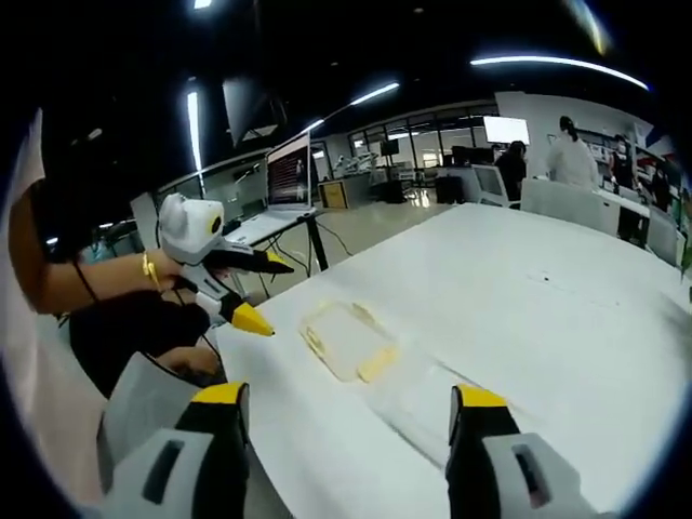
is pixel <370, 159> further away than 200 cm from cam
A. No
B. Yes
B

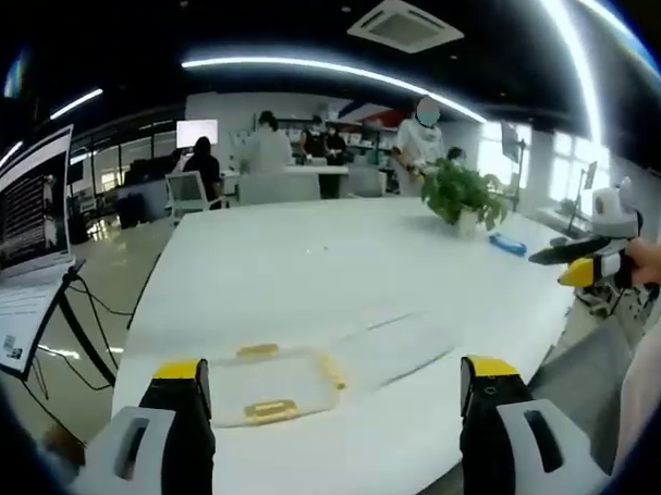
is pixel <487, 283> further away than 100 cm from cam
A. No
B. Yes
A

